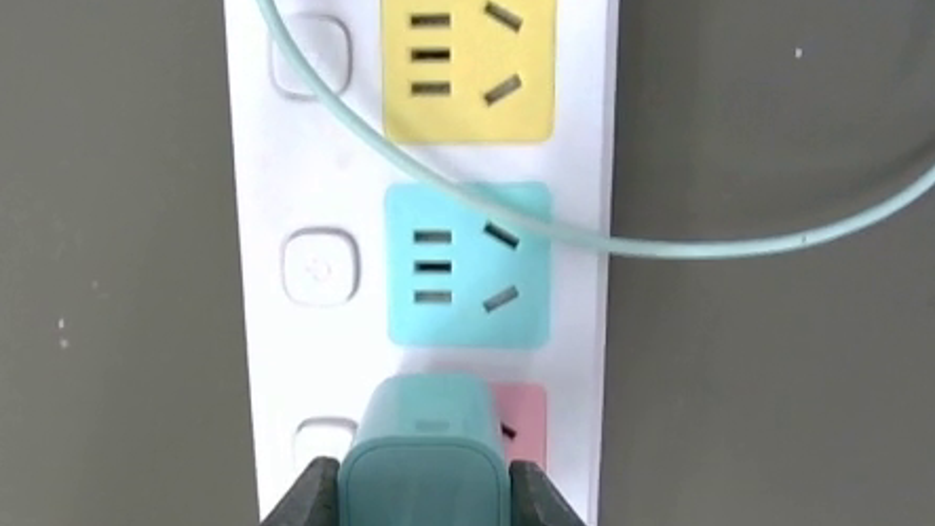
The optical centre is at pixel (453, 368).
Prompt: From the gripper camera's point of view, where exactly is the white power strip? Please answer with x, y, z in inches using the axes x right, y down, z forward.
Response: (-0.6, -0.7, 6.8)

Prompt: Where would the teal socket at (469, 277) be in the camera's coordinate system (x right, y down, z forward)? Give x, y, z in inches.
Response: (0.1, -0.7, 6.7)

Prompt: What are the camera-frame x, y, z coordinates of the teal plug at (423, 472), in inches? The axes are x right, y down, z forward.
Response: (-0.2, 0.6, 5.1)

